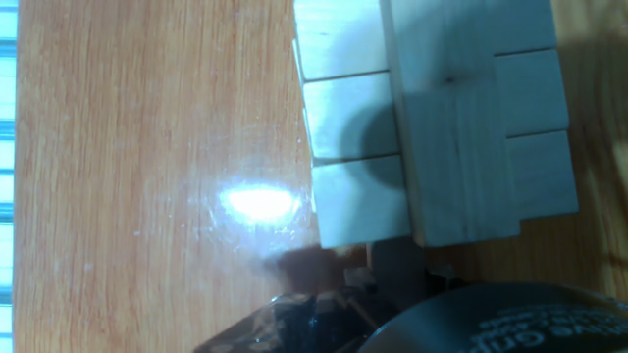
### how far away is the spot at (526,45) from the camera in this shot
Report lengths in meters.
0.129

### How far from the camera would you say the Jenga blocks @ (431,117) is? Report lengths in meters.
0.119

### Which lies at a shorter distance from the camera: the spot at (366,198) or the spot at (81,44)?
spot at (366,198)

